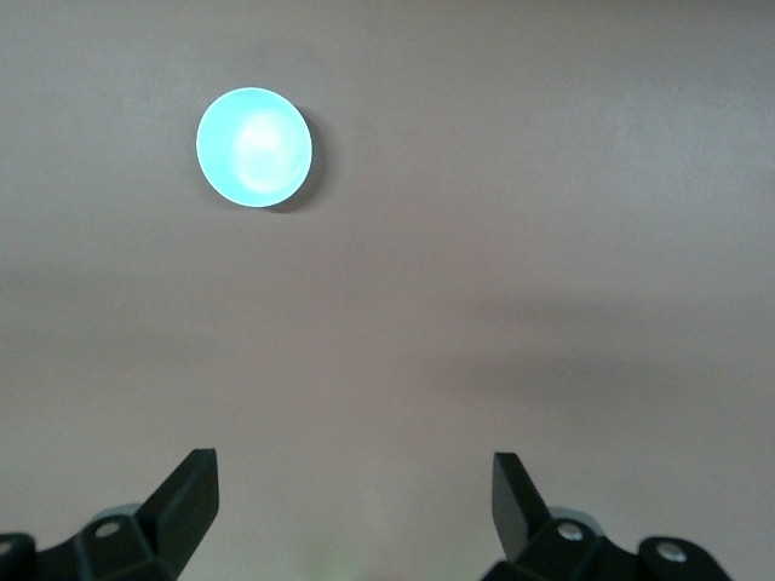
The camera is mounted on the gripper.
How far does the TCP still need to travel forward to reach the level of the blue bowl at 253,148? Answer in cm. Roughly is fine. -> 38
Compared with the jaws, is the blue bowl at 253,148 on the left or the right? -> left
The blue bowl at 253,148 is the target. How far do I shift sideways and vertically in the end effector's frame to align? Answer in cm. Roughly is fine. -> 14 left / 18 up
